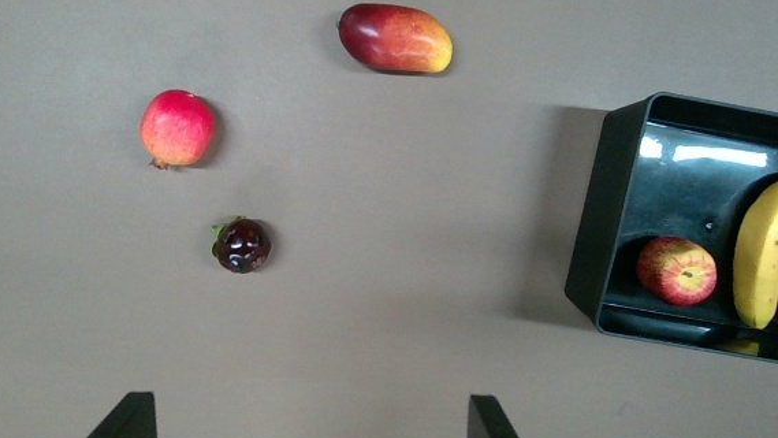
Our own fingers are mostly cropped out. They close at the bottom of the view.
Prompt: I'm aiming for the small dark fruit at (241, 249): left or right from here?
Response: Left.

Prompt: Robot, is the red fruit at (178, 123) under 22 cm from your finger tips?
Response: Nope.

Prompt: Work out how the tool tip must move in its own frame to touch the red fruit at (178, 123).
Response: Left by 15.9 cm / up by 12.9 cm / forward by 38.5 cm.

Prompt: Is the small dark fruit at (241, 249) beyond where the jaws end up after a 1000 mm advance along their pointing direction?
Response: Nope.

